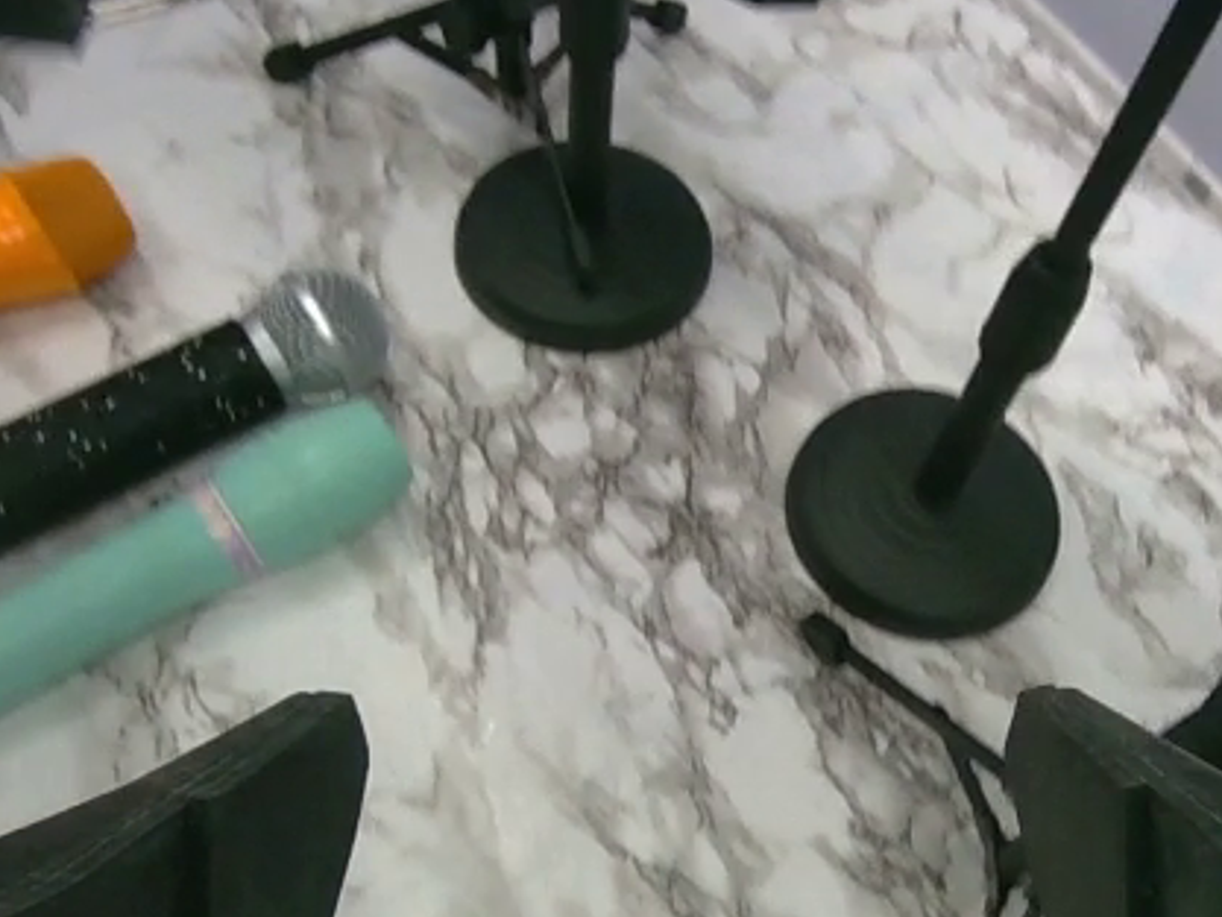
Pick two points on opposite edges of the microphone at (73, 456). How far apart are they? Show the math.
Actual size: about 3.6 cm
Edges: (50, 406), (96, 504)
Apparent size = sqrt((96 - 50)^2 + (504 - 406)^2) = 108 px
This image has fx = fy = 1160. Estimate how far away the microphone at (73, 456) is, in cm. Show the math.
Distance from the camera = focal length * actual size / apparent size = 1160 * 3.6 / 108 = 38.7 cm
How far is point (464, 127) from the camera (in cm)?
52.5
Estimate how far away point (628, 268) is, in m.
0.481
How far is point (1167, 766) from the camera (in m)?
0.110
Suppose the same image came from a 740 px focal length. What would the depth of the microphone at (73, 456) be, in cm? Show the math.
Distance from the camera = focal length * actual size / apparent size = 740 * 3.6 / 108 = 24.7 cm
